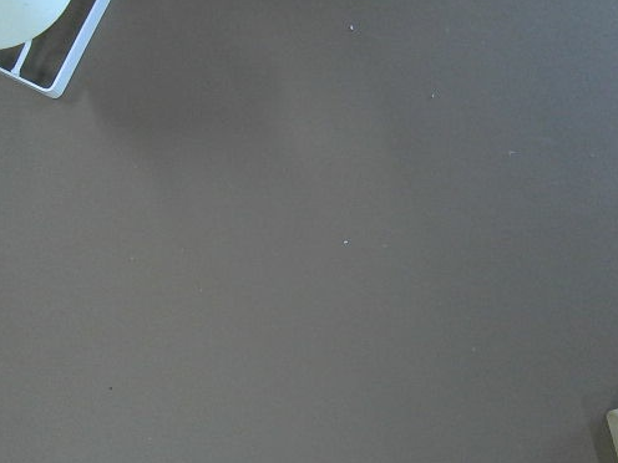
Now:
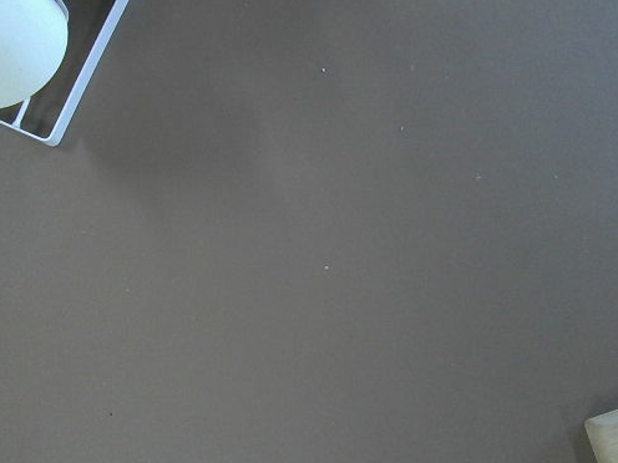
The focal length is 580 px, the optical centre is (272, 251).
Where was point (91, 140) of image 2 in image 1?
[96, 92]
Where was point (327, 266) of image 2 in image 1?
[346, 240]
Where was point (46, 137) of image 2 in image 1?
[48, 87]
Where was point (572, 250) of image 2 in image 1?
[605, 234]
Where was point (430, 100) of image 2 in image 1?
[464, 66]
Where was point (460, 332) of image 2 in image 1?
[483, 315]
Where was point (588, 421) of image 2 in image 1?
[611, 412]
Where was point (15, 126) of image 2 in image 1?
[14, 73]
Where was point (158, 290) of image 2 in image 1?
[165, 258]
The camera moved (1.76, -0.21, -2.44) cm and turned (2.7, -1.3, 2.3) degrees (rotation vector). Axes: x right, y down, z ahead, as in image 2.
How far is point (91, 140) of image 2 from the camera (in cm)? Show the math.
Match in image 1: (96, 92)
Lens distortion: small
Without the rotation = (96, 92) rotated by (-2.7, 1.3, -2.3) degrees = (107, 129)
Disparity in x = 107 - 91 = 16 px
Pixels from centre = 107 - 272 = -165 px
Depth = (focal length × move right - pixels from centre × move ahead) / disparity = (580 × 1.76 - (-165) × (-2.44)) / 16 = (1020.8 - 402.6) / 16 = 618.2 / 16 = 38.6 cm
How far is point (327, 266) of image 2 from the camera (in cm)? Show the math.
Match in image 1: (346, 240)
Lens distortion: small
Without the rotation = (346, 240) rotated by (-2.7, 1.3, -2.3) degrees = (359, 264)
Disparity in x = 359 - 327 = 32 px
Pixels from centre = 359 - 272 = 87 px
Depth = (focal length × move right - pixels from centre × move ahead) / disparity = (580 × 1.76 - 87 × (-2.44)) / 32 = (1020.8 - (-212.28)) / 32 = 1233.08 / 32 = 38.5 cm
